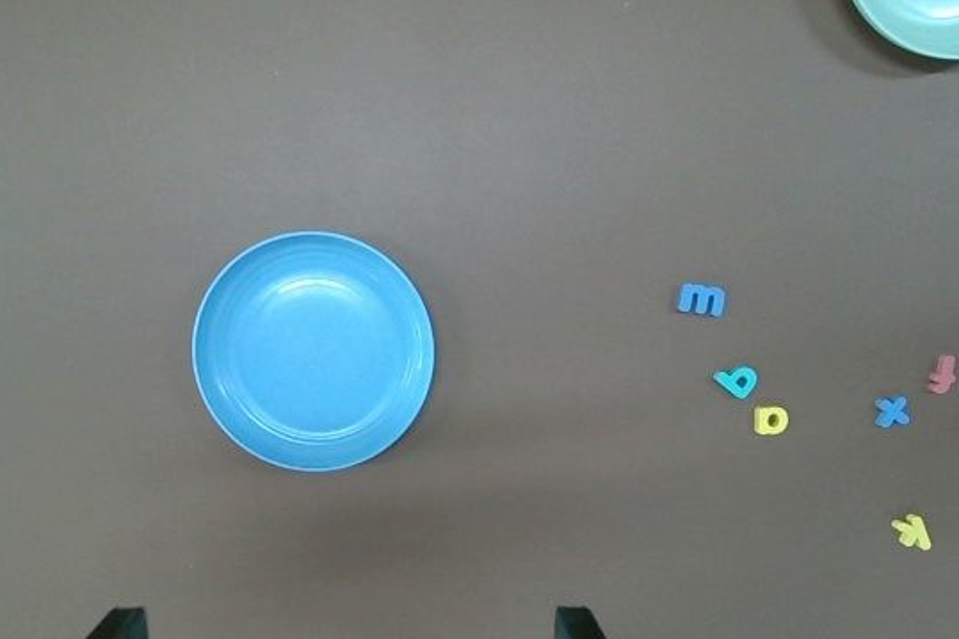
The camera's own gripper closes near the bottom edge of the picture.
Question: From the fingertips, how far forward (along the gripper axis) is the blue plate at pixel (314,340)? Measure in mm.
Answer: Close to 423 millimeters.

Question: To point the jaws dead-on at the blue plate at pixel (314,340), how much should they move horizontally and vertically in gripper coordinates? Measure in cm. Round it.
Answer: To line the gripper up with the blue plate at pixel (314,340) in its own frame, it should move 6 centimeters left and 4 centimeters up.

